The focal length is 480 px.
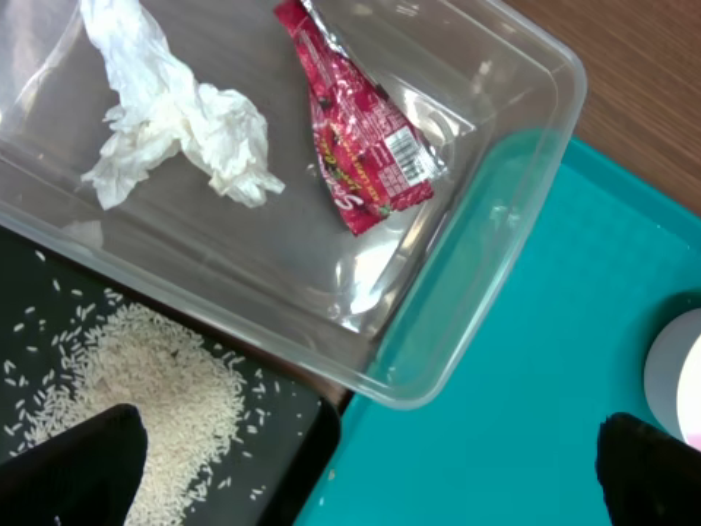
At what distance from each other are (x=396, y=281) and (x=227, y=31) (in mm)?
191

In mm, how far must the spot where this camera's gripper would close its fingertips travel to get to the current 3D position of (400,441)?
248

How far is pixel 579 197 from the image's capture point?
329mm

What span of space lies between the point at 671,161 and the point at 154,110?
349 millimetres

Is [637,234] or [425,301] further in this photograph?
[637,234]

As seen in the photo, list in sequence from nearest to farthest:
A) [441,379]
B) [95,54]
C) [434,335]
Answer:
1. [441,379]
2. [434,335]
3. [95,54]

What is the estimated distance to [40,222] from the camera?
7.96 inches

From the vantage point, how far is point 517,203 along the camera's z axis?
0.721 ft

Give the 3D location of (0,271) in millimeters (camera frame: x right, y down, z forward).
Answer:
(-210, 5, 293)

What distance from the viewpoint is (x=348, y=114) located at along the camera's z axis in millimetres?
277

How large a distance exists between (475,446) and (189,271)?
22.9 cm

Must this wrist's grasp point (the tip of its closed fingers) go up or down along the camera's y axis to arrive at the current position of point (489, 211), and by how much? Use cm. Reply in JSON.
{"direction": "up", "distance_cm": 6.4}

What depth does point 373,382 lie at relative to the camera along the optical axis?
8.55 inches

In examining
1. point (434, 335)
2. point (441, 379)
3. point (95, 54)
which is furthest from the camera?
point (95, 54)

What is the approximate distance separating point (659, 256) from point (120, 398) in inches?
15.17

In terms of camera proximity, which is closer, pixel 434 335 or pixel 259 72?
pixel 434 335

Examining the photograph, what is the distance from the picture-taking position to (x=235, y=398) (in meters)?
0.31

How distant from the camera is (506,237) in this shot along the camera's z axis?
0.721 feet

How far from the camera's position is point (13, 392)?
0.974 feet

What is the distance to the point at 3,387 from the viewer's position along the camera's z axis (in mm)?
296

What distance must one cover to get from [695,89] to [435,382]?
311 millimetres

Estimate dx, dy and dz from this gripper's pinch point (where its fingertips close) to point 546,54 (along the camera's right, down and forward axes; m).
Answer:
(0.088, -0.132, 0.122)

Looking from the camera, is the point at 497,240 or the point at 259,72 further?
the point at 259,72

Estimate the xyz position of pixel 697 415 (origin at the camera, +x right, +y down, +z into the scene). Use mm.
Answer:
(259, 114, 338)

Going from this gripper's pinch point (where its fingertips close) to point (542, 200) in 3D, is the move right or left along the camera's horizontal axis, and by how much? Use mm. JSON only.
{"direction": "right", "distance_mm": 86}

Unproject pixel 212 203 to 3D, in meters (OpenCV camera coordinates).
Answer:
(-0.086, -0.037, 0.303)

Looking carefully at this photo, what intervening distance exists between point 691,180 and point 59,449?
411mm
